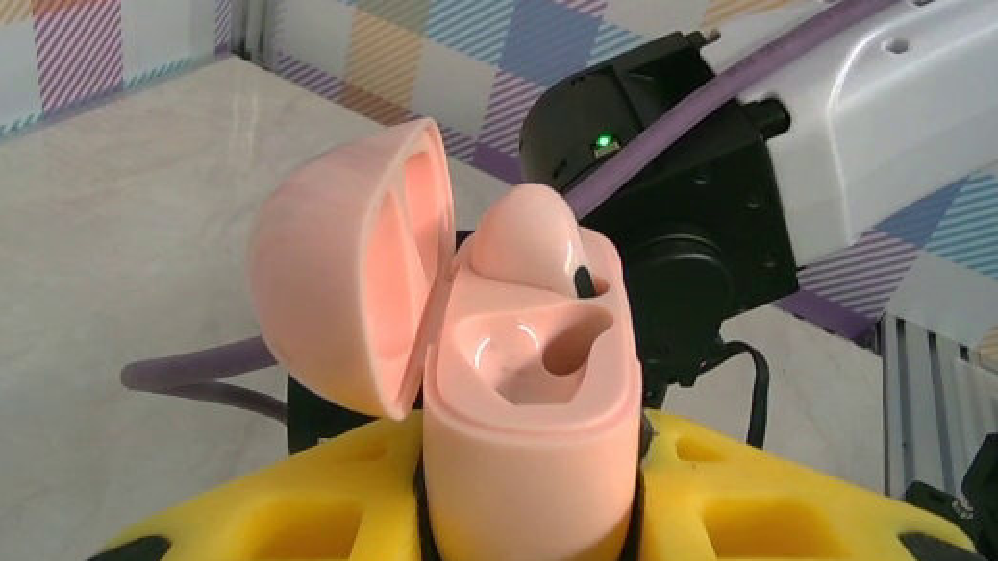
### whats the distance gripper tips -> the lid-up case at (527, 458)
31 mm

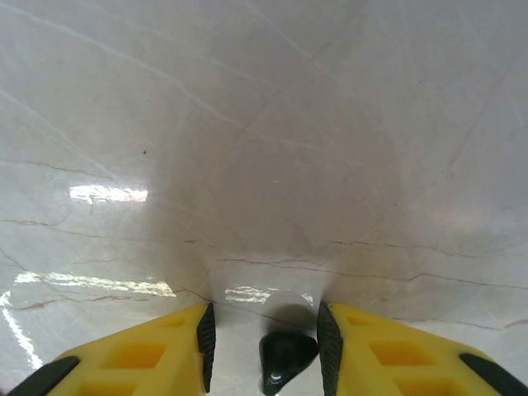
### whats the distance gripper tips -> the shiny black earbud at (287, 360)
12 mm

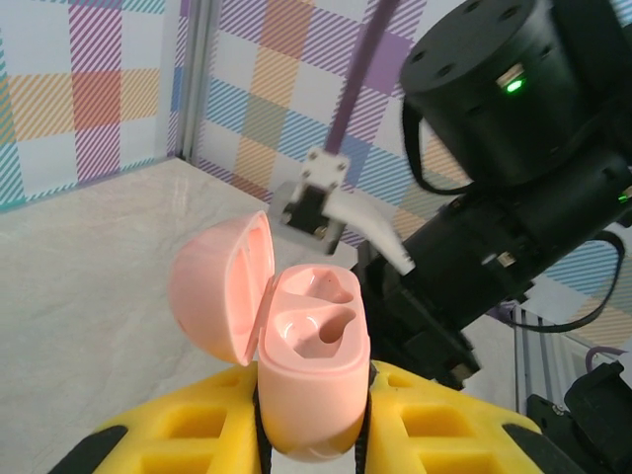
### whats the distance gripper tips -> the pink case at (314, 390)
33 mm

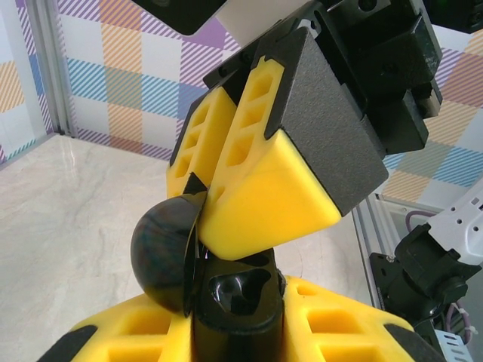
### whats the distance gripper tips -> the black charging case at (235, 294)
22 mm

